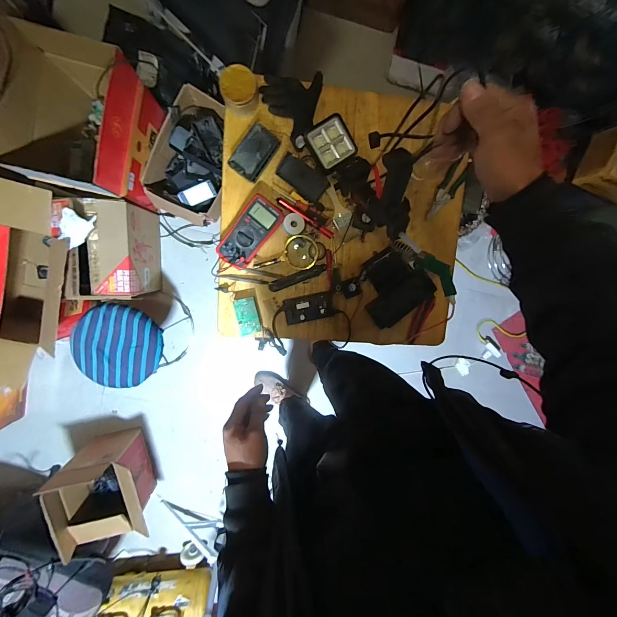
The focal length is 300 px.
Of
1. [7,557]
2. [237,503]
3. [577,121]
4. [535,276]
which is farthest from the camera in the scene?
[577,121]

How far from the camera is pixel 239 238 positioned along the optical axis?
74.4cm

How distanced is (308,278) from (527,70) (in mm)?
1308

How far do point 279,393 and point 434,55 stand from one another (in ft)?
5.010

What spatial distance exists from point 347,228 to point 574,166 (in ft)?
4.031

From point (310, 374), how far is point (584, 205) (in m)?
1.360

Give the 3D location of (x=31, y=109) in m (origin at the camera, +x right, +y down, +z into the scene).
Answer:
(-0.847, -0.609, 0.912)

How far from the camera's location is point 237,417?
48.0 cm

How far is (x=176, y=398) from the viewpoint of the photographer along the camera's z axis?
1355mm

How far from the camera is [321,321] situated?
83.4 cm

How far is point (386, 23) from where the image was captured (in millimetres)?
1192

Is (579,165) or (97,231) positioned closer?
(97,231)

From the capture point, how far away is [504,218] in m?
0.344

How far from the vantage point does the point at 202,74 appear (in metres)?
1.122

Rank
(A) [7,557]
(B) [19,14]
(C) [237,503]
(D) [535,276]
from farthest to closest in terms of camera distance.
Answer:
(A) [7,557]
(B) [19,14]
(C) [237,503]
(D) [535,276]

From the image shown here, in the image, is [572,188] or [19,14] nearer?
[19,14]

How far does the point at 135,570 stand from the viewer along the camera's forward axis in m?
1.361

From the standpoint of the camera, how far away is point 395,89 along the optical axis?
1.305 meters

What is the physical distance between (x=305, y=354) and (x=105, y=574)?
43.35 inches

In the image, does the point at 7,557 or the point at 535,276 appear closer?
the point at 535,276

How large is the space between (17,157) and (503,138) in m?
1.294

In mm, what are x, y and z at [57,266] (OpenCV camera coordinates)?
(-789, -131, 938)

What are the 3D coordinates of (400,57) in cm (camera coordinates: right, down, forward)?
(38.0, -103.6, 123.5)
